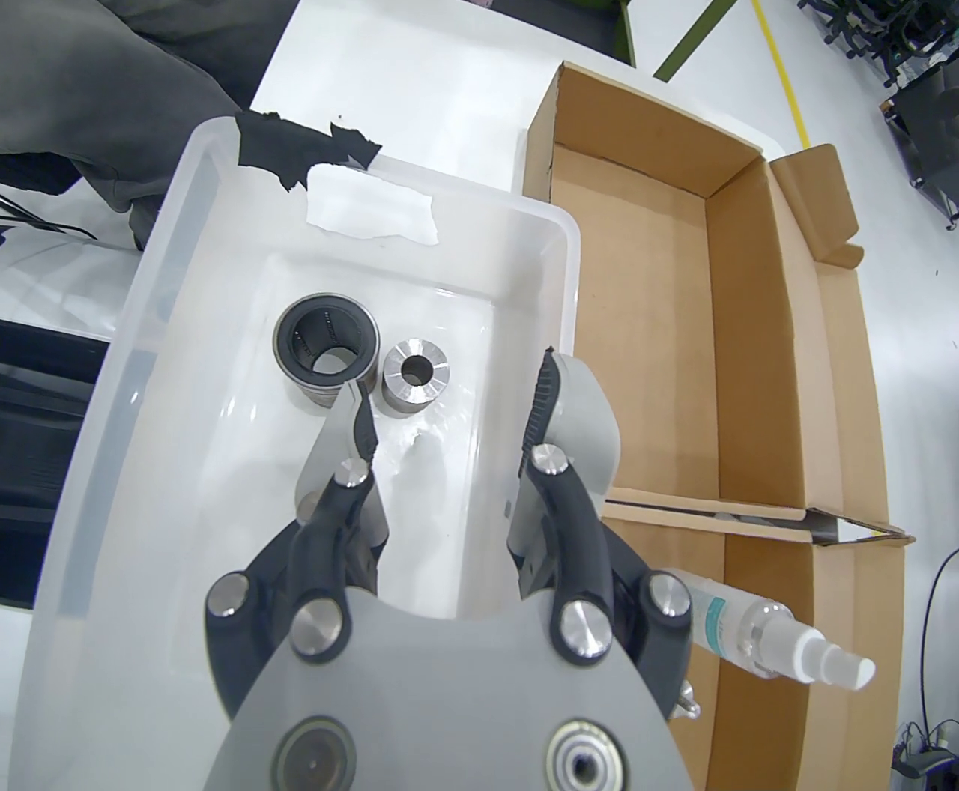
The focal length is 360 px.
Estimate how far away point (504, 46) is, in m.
0.351
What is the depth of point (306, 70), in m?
0.292
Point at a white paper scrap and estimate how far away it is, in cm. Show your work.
Pixel: (371, 210)
Edges: (307, 194), (433, 219)
Size in pixels = √((433 - 307)² + (219 - 194)²) = 128 px
True size ≈ 7.2 cm
Depth = focal length · true size / size in pixels = 360 · 7.2 / 128 = 20.2 cm
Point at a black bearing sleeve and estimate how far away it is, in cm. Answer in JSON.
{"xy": [325, 347], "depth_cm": 23.3}
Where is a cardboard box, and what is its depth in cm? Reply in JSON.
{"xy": [646, 316], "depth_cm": 31.6}
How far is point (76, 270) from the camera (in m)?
0.415
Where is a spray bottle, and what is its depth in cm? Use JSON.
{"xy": [757, 630], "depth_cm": 17.2}
